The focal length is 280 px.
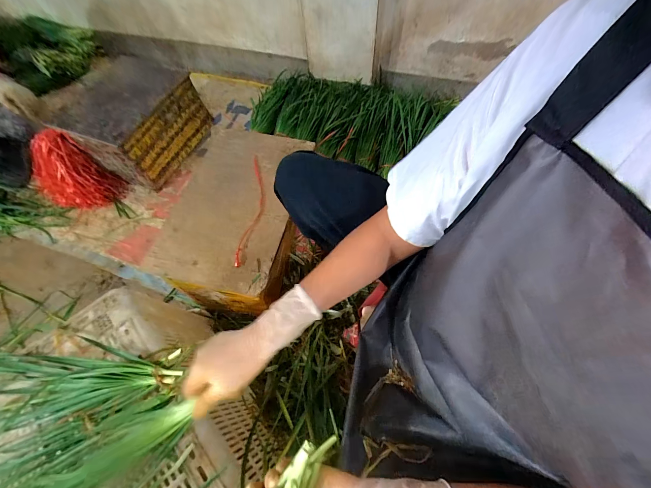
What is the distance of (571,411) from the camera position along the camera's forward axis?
0.192 m

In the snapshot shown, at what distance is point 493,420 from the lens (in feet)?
0.961

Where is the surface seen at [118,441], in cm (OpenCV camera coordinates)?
(-32.7, 31.3, 44.1)

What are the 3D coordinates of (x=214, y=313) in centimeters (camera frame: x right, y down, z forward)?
(-34.5, 21.5, 86.6)

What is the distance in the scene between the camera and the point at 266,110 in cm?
104.8

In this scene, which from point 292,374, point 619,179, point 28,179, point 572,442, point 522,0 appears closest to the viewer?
point 619,179

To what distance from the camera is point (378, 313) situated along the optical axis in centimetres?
45.6

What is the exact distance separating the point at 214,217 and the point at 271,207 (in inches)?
5.58

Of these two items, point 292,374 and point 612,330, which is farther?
point 292,374

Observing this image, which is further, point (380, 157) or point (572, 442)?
point (380, 157)

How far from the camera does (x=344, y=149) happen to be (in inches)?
40.04

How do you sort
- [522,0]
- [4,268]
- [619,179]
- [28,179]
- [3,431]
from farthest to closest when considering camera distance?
[28,179], [4,268], [522,0], [3,431], [619,179]

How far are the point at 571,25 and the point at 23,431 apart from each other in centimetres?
82.4

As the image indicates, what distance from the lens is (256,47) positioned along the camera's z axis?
1318mm

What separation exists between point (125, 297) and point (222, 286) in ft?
0.616

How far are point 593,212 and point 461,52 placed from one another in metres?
1.112

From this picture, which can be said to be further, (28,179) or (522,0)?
(28,179)

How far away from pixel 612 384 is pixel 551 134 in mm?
158

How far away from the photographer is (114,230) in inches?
40.10

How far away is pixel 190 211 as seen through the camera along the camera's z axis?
2.256ft

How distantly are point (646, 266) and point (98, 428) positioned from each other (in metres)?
0.671

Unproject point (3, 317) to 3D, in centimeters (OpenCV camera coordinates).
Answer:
(-102.5, 23.4, 88.7)

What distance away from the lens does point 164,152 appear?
1.073 meters
